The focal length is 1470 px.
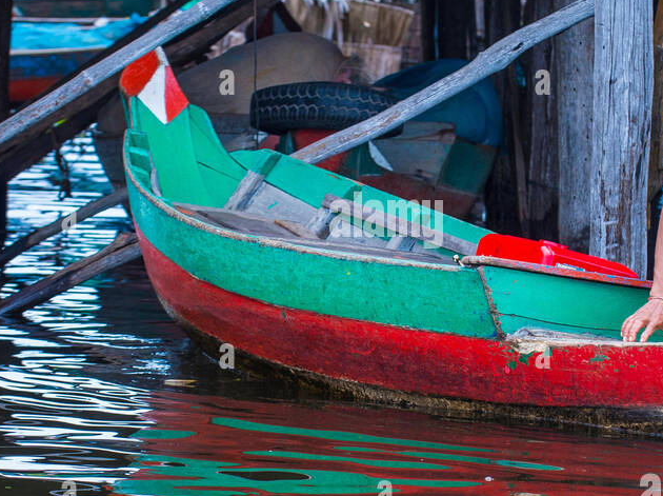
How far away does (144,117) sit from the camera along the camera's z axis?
22.8ft

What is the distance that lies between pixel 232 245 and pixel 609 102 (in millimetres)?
1596

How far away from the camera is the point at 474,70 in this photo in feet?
20.1

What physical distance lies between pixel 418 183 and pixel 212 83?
1484 millimetres

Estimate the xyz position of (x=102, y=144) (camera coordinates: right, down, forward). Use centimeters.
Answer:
(-146, -66, 948)

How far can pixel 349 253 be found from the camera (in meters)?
5.32

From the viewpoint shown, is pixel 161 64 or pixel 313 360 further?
pixel 161 64

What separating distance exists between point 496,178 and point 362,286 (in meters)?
4.81

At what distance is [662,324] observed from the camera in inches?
184

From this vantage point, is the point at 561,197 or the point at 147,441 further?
the point at 561,197

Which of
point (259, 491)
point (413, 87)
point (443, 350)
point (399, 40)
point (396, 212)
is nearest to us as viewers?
point (259, 491)

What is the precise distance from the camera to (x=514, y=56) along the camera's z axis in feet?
20.2

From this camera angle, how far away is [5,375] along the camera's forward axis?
5.91m

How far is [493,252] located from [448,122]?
3.36 meters

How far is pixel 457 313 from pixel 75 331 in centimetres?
250

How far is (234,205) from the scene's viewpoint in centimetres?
697

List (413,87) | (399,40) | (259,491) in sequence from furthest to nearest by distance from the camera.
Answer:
(399,40) > (413,87) > (259,491)

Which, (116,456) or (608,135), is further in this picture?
(608,135)

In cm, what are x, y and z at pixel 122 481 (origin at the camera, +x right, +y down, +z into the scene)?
(-62, 69, 438)

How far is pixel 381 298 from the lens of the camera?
206 inches

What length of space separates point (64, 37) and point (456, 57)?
8.47 metres

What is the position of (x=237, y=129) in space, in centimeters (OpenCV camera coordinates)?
(-58, -73, 909)

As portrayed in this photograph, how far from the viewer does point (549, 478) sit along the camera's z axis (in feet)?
14.5
